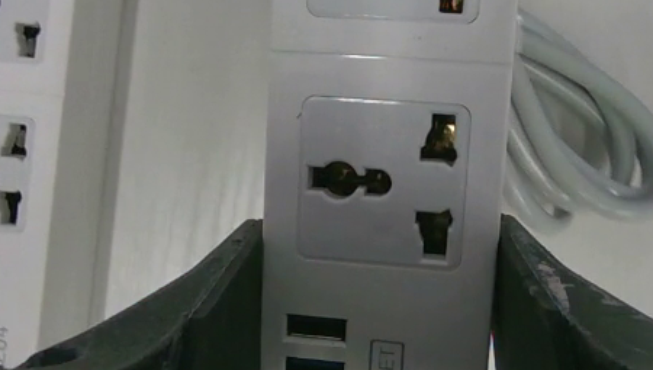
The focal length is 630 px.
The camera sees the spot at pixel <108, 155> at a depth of 8.7 inches.
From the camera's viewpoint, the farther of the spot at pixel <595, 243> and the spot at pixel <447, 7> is the spot at pixel <595, 243>.
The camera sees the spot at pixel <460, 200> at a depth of 4.7 inches.
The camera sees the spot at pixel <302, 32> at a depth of 4.7 inches.
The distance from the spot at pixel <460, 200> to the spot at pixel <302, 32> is 1.8 inches.
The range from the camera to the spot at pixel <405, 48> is 4.6 inches.
